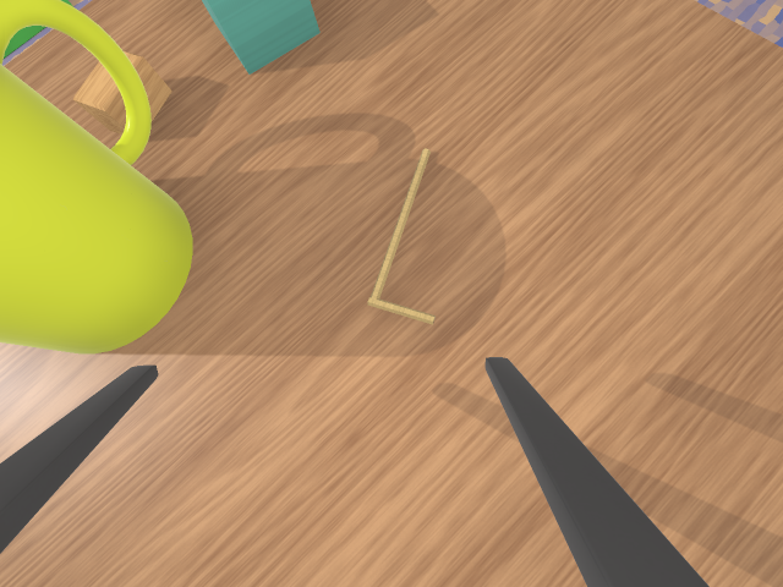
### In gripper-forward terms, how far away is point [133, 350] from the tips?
62 millimetres.

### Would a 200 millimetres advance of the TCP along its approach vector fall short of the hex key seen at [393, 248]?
Nope.

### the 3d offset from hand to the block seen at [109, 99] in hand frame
Left by 112 millimetres, up by 81 millimetres, forward by 115 millimetres.

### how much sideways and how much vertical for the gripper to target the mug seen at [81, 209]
Left by 82 millimetres, up by 41 millimetres.

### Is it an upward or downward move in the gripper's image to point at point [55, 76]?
Up.

